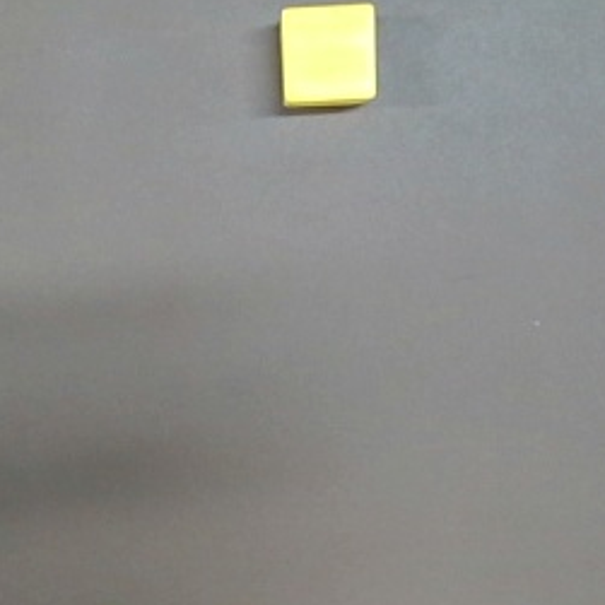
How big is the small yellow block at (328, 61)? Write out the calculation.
True span: about 5.1 cm
Edge pixels: (326, 7), (331, 105)
Span in the image = sqrt((331 - 326)^2 + (105 - 7)^2) = 98 px
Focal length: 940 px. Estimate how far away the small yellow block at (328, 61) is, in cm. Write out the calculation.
Distance = focal length * true span / span in the image = 940 * 5.1 / 98 = 48.9 cm
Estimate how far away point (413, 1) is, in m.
0.54
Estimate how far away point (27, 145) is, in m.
0.56
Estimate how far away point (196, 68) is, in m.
0.55
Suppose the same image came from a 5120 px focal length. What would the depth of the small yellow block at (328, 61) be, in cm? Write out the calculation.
Distance = focal length * true span / span in the image = 5120 * 5.1 / 98 = 266.4 cm
